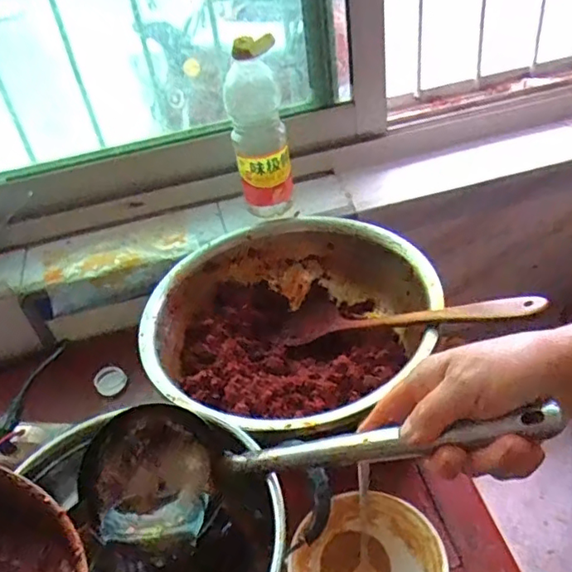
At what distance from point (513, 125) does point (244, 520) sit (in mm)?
804

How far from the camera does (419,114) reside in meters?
1.039

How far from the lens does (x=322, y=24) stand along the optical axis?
0.917m

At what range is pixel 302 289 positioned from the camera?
2.855 feet

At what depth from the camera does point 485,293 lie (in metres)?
1.016

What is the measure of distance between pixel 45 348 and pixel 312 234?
0.440 metres

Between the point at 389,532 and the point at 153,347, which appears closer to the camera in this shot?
the point at 389,532

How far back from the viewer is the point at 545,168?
90.0 cm

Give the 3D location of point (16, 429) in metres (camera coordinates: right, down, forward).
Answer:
(-0.307, 0.164, 0.661)

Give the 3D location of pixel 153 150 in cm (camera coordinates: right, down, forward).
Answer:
(-19.7, -20.2, 86.3)

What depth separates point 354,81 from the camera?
0.953m

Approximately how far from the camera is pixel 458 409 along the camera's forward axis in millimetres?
356

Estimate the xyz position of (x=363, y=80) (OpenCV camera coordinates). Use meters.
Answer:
(0.126, -0.335, 0.946)

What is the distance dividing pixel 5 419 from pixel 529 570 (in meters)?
0.695

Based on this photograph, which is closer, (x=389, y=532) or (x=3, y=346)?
(x=389, y=532)

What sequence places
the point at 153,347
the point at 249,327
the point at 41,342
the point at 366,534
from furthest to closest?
the point at 41,342, the point at 249,327, the point at 153,347, the point at 366,534

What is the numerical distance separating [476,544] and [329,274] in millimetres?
416

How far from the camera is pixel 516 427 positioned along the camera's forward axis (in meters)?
0.337

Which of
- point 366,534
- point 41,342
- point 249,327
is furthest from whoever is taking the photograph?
point 41,342

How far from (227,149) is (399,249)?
305 mm

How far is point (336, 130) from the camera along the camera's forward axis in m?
0.936

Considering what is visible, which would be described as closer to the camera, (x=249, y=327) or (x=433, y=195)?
(x=249, y=327)

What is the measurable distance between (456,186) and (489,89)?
346mm
